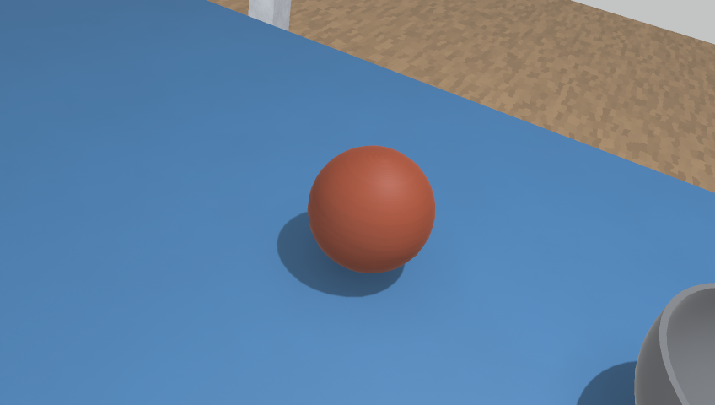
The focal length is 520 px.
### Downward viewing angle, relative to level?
approx. 38°

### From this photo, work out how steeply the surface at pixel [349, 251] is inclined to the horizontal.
approx. 88°

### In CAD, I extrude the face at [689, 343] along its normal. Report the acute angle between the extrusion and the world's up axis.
approx. 63°

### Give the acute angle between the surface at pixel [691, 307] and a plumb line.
approx. 6°

